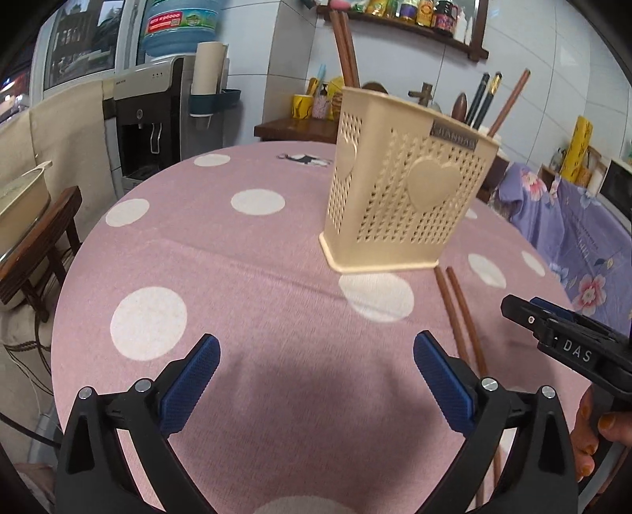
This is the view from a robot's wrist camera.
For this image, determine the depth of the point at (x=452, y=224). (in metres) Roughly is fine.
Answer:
Around 0.21 metres.
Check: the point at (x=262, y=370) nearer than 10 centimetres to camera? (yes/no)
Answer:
no
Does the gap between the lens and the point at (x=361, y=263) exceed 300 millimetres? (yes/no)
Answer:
no
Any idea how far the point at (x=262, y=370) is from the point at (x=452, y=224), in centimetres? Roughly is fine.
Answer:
Somewhere around 21 centimetres.
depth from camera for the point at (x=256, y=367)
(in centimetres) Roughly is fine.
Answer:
The point at (x=256, y=367) sits about 14 centimetres away.
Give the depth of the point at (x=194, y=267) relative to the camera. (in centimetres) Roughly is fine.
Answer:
20 centimetres from the camera.
